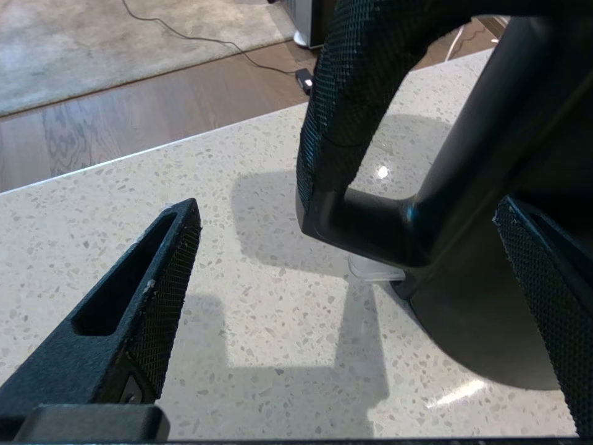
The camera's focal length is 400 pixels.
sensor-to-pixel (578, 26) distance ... 8.9 cm.
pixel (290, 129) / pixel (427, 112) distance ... 10.1 cm.
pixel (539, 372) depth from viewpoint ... 18.1 cm.
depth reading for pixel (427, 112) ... 28.8 cm.
